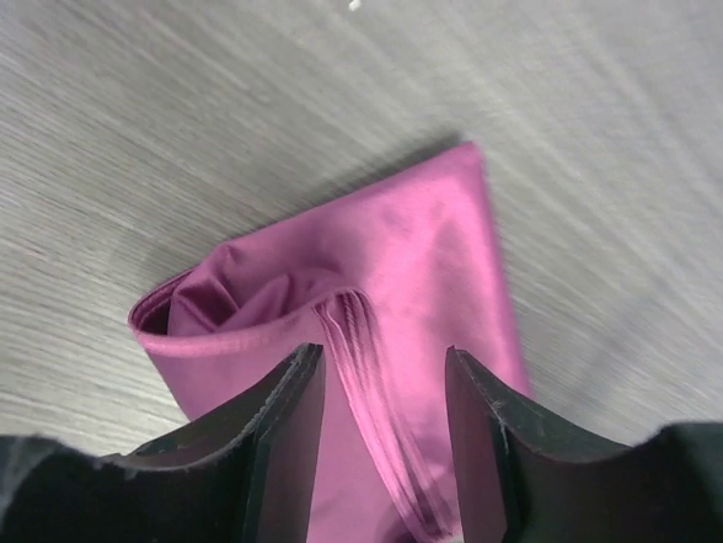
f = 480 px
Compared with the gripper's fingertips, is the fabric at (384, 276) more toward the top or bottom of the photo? Top
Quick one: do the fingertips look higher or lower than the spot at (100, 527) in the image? Higher
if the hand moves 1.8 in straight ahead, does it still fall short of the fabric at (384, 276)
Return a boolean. True
